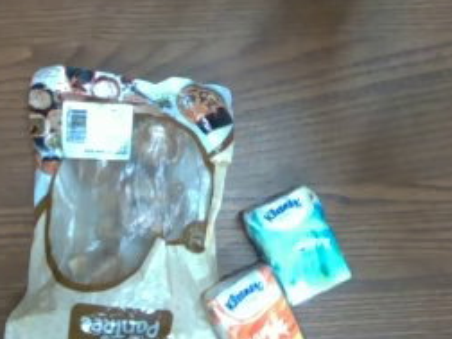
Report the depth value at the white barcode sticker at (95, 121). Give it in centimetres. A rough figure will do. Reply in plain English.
The white barcode sticker at (95, 121) lies at roughly 41 centimetres from the camera.
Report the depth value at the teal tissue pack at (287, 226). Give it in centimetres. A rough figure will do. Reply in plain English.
The teal tissue pack at (287, 226) lies at roughly 41 centimetres from the camera.
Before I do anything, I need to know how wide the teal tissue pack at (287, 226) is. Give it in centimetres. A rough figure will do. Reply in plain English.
The teal tissue pack at (287, 226) is approximately 5 centimetres in width.
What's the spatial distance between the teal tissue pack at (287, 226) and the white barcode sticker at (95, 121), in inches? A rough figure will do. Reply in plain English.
Straight-line distance, the teal tissue pack at (287, 226) to the white barcode sticker at (95, 121): 6 inches.
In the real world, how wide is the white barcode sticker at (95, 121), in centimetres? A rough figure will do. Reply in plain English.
The width of the white barcode sticker at (95, 121) is 5 centimetres.
